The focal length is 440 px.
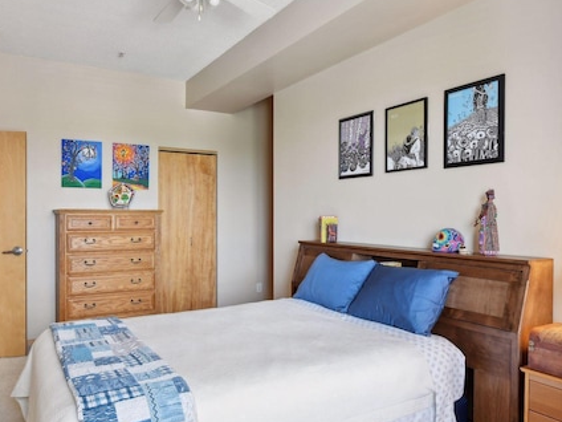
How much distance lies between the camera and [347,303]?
9.78 feet

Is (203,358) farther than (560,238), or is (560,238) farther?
(560,238)

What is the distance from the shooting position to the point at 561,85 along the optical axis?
8.06 ft

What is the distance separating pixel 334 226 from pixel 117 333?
2.15 m

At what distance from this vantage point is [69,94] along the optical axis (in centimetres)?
474

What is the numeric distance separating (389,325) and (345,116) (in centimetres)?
200

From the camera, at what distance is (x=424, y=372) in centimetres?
217

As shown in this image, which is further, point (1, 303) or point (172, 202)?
point (172, 202)

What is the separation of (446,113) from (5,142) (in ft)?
13.0

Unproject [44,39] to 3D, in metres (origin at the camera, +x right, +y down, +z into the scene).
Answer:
(-2.19, -1.58, 4.06)

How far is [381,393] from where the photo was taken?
2014 millimetres

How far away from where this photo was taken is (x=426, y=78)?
319 centimetres

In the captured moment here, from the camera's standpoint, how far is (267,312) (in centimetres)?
298

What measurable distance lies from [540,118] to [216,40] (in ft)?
9.28

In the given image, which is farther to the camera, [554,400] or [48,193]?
[48,193]

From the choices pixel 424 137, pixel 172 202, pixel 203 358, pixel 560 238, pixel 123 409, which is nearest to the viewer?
pixel 123 409

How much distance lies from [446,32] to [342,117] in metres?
1.12

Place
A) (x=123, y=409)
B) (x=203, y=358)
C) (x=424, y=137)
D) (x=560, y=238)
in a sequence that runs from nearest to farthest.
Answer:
(x=123, y=409) → (x=203, y=358) → (x=560, y=238) → (x=424, y=137)

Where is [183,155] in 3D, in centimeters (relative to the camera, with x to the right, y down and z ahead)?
(-122, -68, 550)

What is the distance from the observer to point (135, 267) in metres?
4.61

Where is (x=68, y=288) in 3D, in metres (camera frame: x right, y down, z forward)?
(-2.09, 0.76, 4.25)

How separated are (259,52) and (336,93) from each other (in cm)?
77

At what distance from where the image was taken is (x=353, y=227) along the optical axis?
3.83 metres
